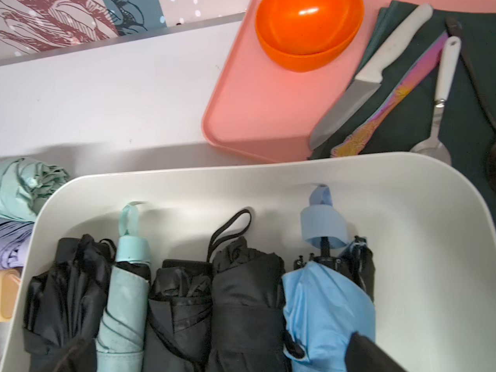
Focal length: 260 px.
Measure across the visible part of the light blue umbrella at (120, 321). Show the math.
Real size ≈ 3.6 cm
Edge pixels: (101, 318), (144, 325)
Size in the image = sqrt((144 - 101)^2 + (325 - 318)^2) = 44 px
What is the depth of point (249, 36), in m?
0.364
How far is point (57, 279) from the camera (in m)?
0.228
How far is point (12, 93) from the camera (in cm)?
43.4
